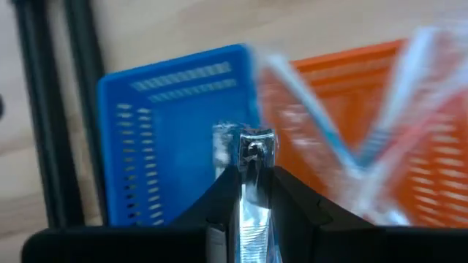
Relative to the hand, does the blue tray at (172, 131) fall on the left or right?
left
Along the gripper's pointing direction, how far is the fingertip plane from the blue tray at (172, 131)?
106 millimetres
